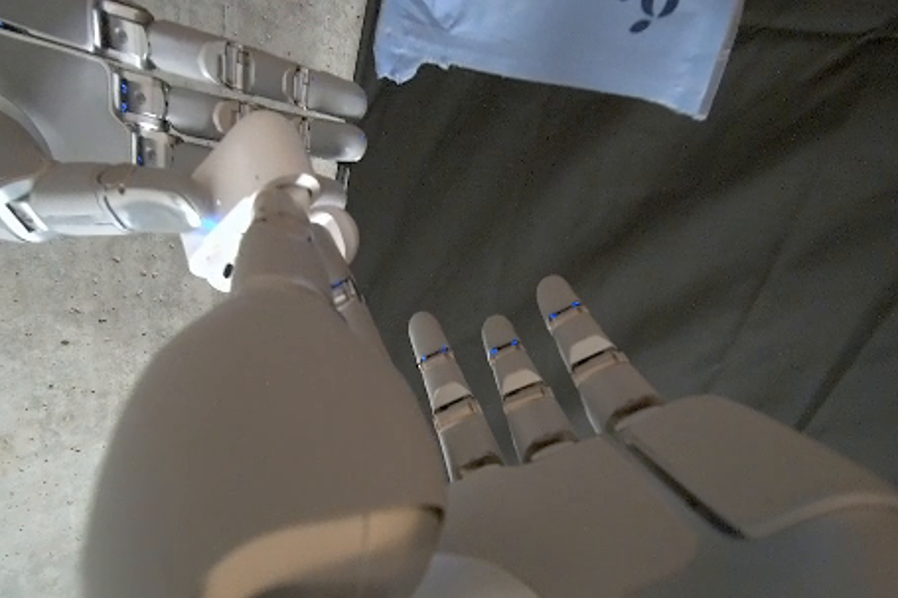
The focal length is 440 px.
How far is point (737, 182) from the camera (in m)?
0.42
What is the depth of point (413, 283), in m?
0.73
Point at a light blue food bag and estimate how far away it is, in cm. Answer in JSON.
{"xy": [642, 48], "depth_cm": 14.3}
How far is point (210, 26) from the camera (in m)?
0.63
